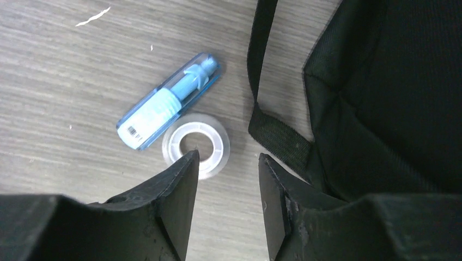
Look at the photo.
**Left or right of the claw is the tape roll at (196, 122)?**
Left

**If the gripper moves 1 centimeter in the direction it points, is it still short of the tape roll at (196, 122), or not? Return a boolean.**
True

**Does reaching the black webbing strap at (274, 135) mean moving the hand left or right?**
Right

